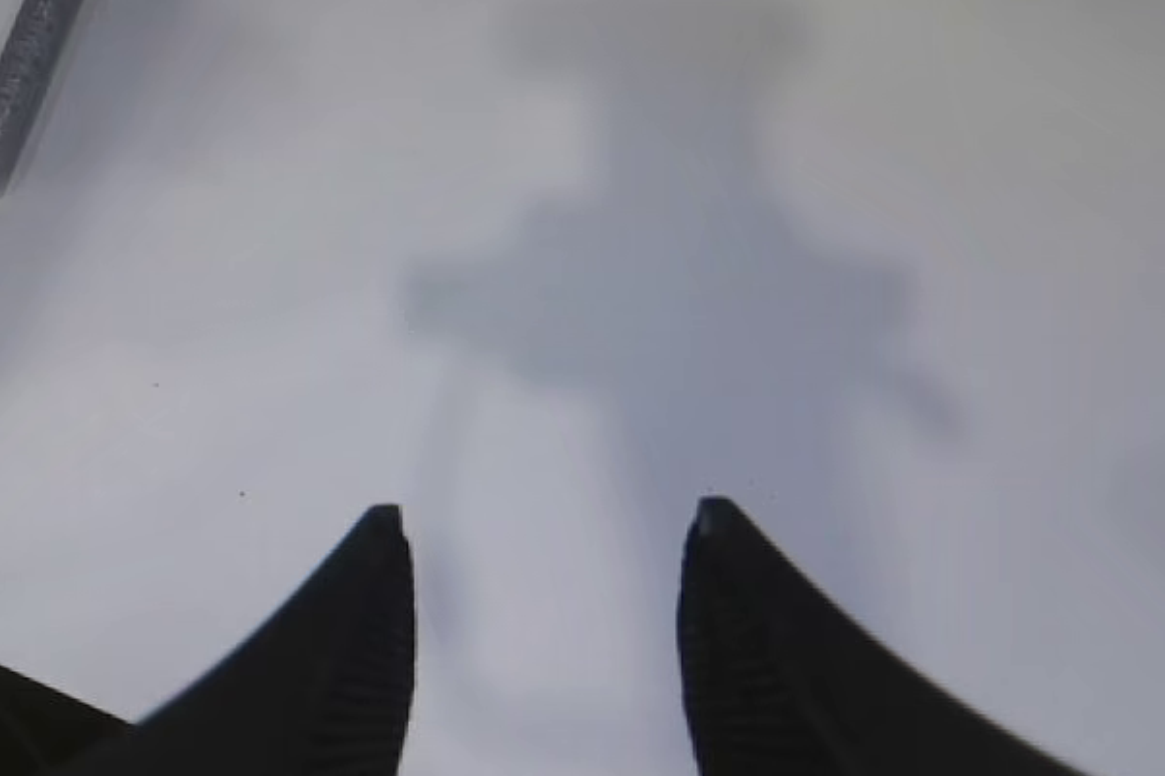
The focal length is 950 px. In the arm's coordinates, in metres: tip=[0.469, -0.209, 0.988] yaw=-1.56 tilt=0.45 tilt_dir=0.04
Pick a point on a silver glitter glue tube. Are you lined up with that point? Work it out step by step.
Silver glitter glue tube: pixel (49, 12)
Spot straight below the gripper: (539, 416)
Error right in the picture: about -0.171 m
Error up in the picture: about 0.144 m
Picture right, in the arm's axes = (cos(yaw), sin(yaw)) = (cos(-1.56), sin(-1.56)) = (0.011, -1.000)
Picture up, in the arm's axes = (-sin(yaw), cos(yaw)) = (1.000, 0.011)
Move = error right * picture right + error up * picture up = -0.171 * (0.011, -1.000) + 0.144 * (1.000, 0.011) = (0.142, 0.173) m
Target = tip + move = (0.469, -0.209) + (0.142, 0.173) = (0.611, -0.036) m
Length of the move = sqrt(0.142^2 + 0.173^2) = 0.224 m
Lined up (within 0.02 m)? 0.224 >= 0.02, so no
